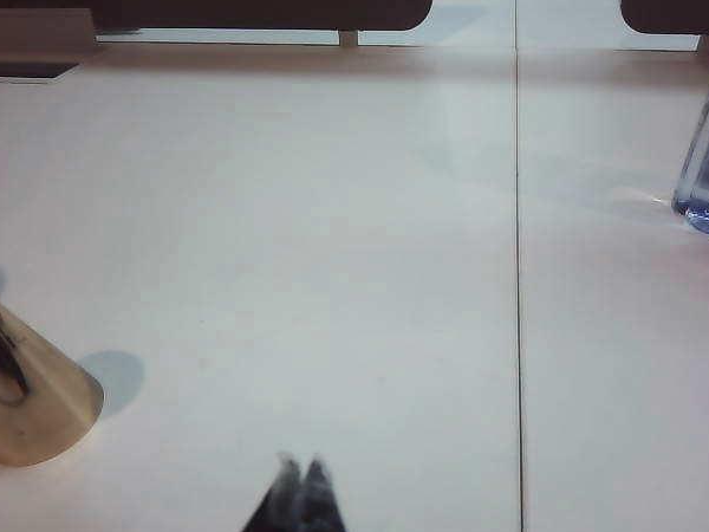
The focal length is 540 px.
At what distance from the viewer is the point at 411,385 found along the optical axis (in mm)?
254

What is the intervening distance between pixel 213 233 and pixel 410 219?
0.134m

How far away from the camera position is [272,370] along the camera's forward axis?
0.266m

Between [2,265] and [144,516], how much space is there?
8.68 inches

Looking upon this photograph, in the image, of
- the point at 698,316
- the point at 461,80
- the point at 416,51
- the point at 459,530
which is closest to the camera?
the point at 459,530

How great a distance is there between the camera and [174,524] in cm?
20.9

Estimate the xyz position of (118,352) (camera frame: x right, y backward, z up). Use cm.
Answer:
(-12.3, -28.1, -4.5)

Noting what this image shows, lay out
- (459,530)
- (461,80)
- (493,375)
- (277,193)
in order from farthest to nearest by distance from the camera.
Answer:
(461,80)
(277,193)
(493,375)
(459,530)

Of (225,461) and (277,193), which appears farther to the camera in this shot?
(277,193)

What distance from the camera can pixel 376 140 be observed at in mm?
463

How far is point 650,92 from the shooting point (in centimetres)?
50.6

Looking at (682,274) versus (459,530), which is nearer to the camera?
(459,530)

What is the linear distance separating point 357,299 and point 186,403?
10.5cm

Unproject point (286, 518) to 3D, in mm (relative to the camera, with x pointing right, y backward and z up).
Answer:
(-10, -81, -38)

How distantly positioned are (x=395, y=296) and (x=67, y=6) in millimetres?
667

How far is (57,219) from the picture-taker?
388mm

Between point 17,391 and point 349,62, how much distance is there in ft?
1.680

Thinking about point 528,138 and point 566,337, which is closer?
point 566,337

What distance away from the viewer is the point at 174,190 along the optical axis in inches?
16.17

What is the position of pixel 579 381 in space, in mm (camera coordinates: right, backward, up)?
(105, -252, -54)

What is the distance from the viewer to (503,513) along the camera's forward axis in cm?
20.5

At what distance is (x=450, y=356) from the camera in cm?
26.8

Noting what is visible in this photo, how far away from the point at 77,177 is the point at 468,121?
0.334 metres
